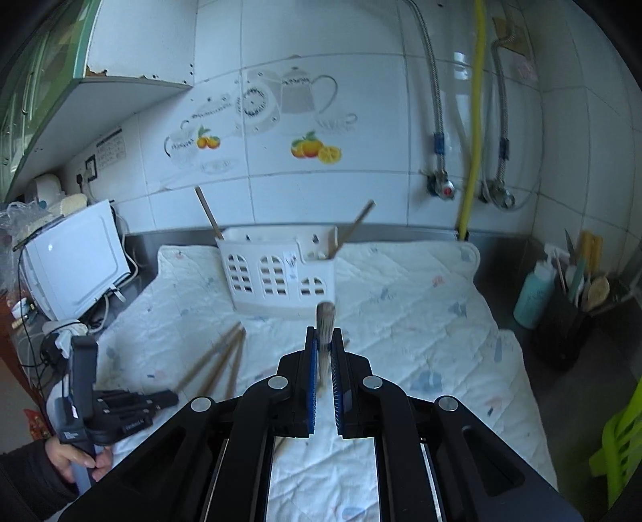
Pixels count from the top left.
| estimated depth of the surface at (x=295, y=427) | 66 millimeters |
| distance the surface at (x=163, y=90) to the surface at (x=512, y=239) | 835 millimeters |
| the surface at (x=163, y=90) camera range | 342 millimeters |
